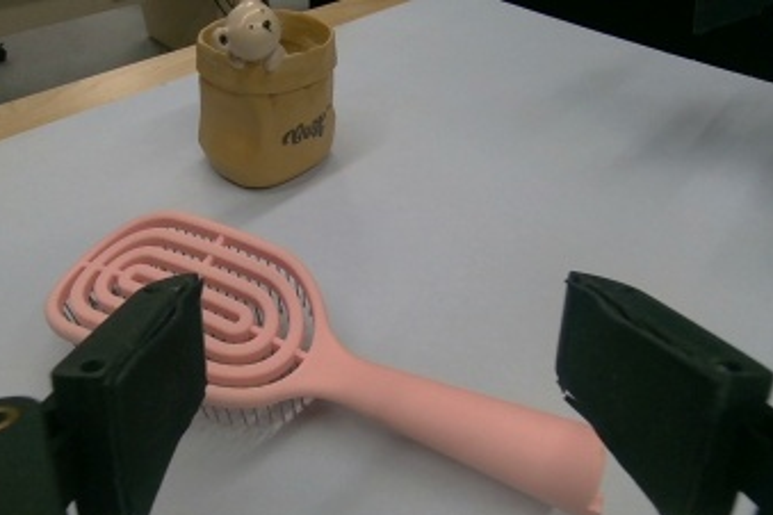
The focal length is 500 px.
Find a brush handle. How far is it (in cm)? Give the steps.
Position in the image: (534, 450)
Edge pixels: (320, 348), (601, 480)
Apparent size = √((601 − 320)² + (480 − 348)²) = 310 px
Real size ≈ 10.1 cm
Distance = focal length × real size ÷ apparent size = 500 × 10.1 ÷ 310 = 16.3 cm
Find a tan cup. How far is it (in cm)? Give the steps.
Position in the image: (265, 108)
Edge pixels: (201, 99), (331, 99)
Apparent size = 331 − 201 = 130 px
Real size ≈ 7.4 cm
Distance = focal length × real size ÷ apparent size = 500 × 7.4 ÷ 130 = 28.5 cm
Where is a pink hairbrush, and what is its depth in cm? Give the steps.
Position in the image: (279, 358)
Edge pixels: (88, 253), (598, 492)
Apparent size = √((598 − 88)² + (492 − 253)²) = 563 px
Real size ≈ 21.2 cm
Distance = focal length × real size ÷ apparent size = 500 × 21.2 ÷ 563 = 18.8 cm
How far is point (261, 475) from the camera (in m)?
0.179
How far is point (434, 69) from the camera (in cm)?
42.9
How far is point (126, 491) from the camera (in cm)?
6.7
